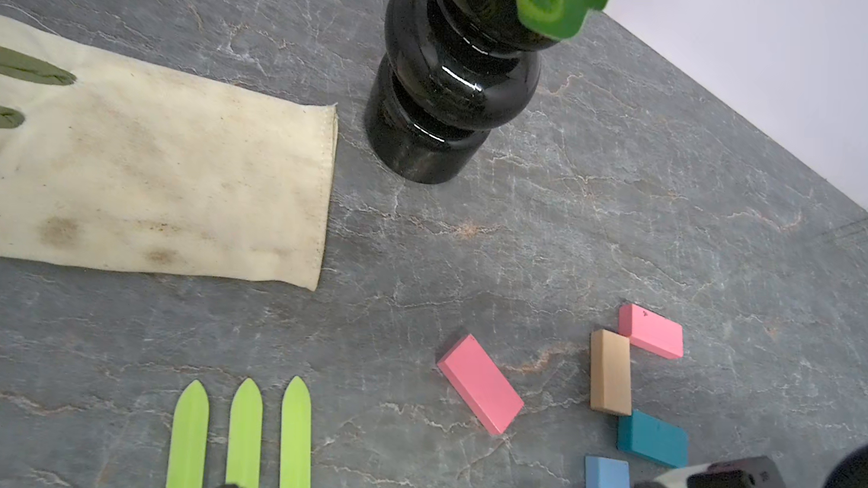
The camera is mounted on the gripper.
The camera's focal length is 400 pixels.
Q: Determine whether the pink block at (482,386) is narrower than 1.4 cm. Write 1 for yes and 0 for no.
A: 0
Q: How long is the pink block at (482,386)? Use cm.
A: 6.1 cm
